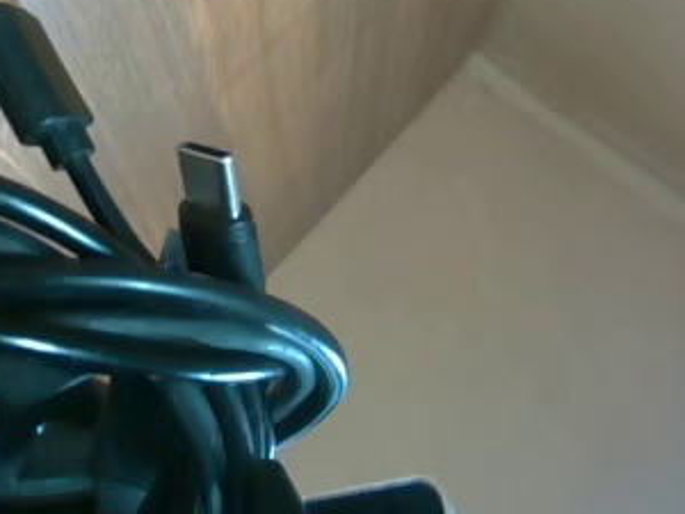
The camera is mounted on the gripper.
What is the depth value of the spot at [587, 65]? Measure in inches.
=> 34.8 in
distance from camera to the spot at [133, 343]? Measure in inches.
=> 3.2 in
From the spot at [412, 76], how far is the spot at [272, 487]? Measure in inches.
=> 30.5 in
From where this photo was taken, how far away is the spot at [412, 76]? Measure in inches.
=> 32.3 in
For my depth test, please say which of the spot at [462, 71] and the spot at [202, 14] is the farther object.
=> the spot at [462, 71]
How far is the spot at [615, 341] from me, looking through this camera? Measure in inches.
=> 35.8 in
